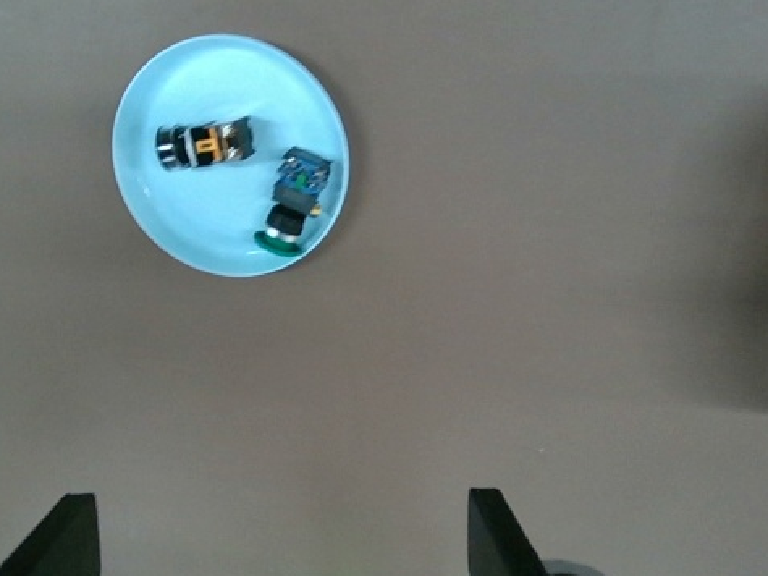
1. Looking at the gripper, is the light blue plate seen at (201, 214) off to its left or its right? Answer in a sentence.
The side of the gripper that the light blue plate seen at (201, 214) is on is the left.
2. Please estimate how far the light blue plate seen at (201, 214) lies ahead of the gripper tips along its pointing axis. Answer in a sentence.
The remaining forward travel before the fingers are even with the light blue plate seen at (201, 214) is 0.354 meters.
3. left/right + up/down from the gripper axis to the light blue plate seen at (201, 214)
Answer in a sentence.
To center the light blue plate seen at (201, 214) on the tool axis, the gripper moves 0.092 meters to the left and 0.073 meters up.
